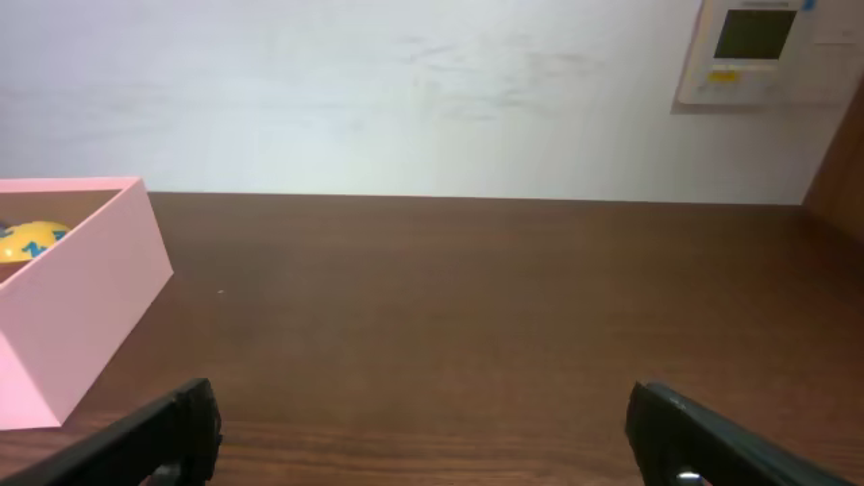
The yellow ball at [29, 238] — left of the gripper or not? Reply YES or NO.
YES

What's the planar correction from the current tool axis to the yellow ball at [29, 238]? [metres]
To line the gripper up with the yellow ball at [29, 238] in its own frame, it should move 0.335 metres to the left and 0.077 metres down.

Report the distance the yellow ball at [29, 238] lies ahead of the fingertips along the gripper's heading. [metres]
The fingertips would come level with the yellow ball at [29, 238] after a forward move of 0.256 metres.

